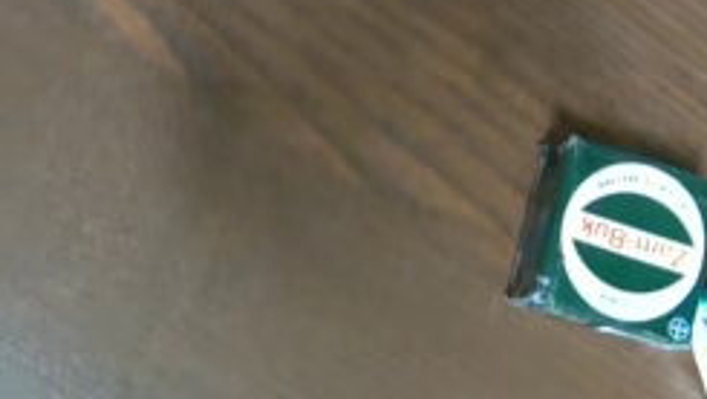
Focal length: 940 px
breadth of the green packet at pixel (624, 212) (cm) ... 6.4
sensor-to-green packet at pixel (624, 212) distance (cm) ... 33.2
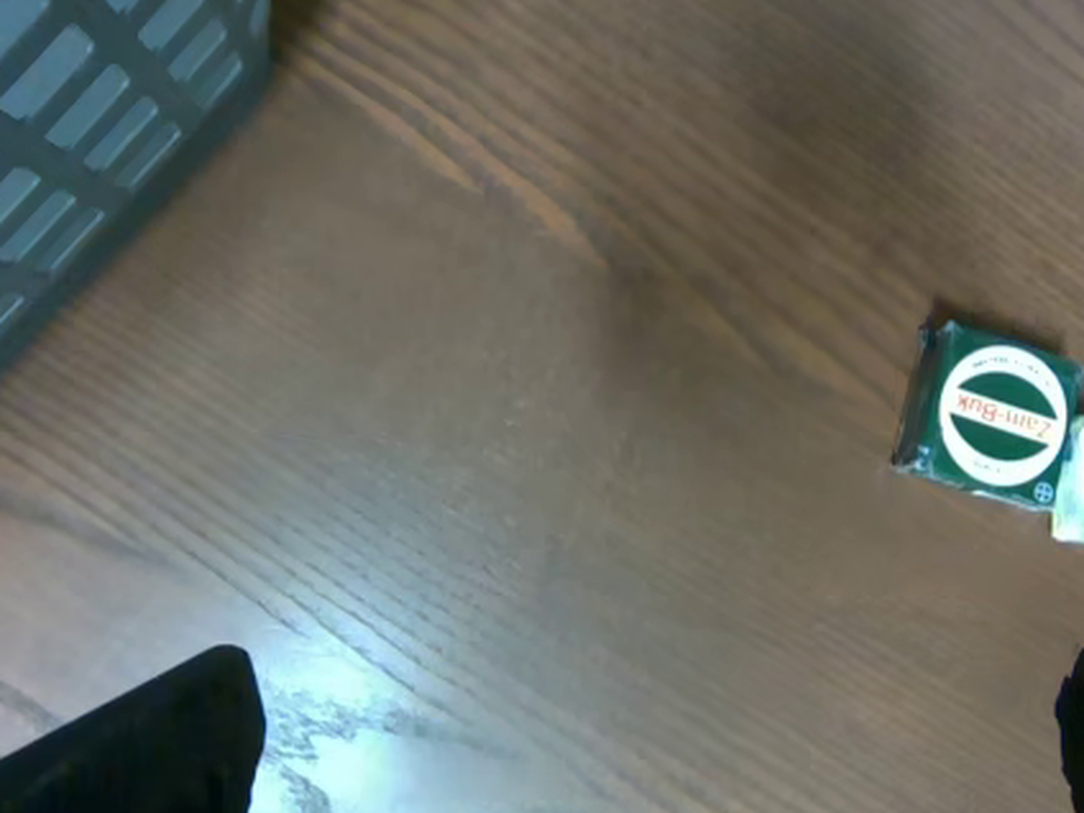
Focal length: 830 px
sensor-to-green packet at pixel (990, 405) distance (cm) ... 33.1
